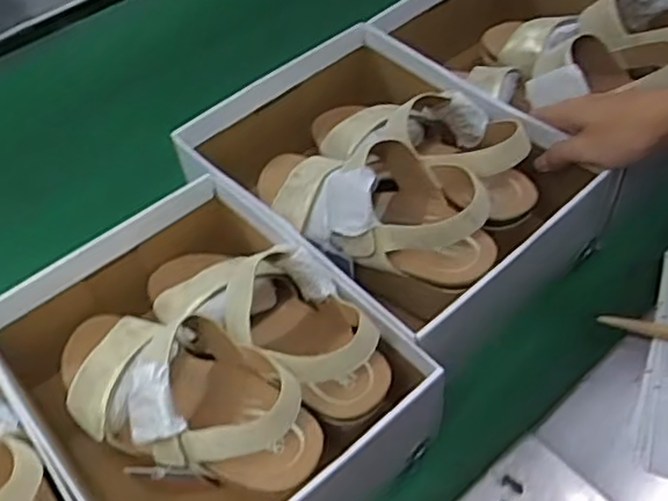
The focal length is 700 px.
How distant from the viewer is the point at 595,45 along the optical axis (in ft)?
2.029

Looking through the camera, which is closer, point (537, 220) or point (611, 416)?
point (611, 416)

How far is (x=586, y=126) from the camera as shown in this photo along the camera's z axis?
53.8 centimetres

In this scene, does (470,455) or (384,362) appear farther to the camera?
(470,455)

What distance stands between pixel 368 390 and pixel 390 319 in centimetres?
4.9

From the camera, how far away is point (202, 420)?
0.472 meters

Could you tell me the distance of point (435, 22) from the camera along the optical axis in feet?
2.528

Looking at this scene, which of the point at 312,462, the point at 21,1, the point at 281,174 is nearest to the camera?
the point at 312,462

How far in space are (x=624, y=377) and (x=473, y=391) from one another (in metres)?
0.113

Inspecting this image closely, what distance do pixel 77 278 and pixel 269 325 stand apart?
0.514 feet

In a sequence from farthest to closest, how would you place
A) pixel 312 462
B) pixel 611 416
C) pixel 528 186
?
pixel 528 186
pixel 611 416
pixel 312 462

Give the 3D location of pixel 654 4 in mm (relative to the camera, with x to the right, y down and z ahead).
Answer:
(307, -236, 668)

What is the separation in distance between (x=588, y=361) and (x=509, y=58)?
33.9 cm

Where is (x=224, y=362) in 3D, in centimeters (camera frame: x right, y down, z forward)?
(-7.7, 7.8, 48.8)

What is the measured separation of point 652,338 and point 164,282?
0.399 meters

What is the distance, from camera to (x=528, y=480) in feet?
1.589

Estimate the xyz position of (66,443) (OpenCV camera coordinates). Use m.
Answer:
(-0.203, 0.147, 0.531)

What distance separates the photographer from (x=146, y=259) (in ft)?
1.915

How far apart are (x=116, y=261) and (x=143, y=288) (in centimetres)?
3.7

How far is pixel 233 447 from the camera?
1.345 feet

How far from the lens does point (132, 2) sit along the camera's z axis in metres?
0.984

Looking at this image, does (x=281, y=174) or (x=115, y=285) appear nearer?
(x=115, y=285)

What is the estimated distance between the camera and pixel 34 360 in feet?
1.800
